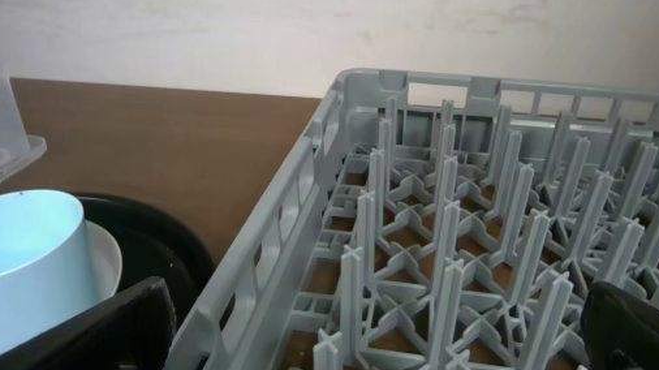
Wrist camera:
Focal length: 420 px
I need the approach-axis distance from the fingertips to the blue cup. No need to be exact.
Approx. 91 mm.

How far must the arm move sideways so the gripper is aligned with the pale round plate at 107,259? No need to be exact.
194 mm to the left.

How far is the pale round plate at 107,259 beyond where the jaws currently end, along the gripper axis? No need to be exact.
Approx. 171 mm.

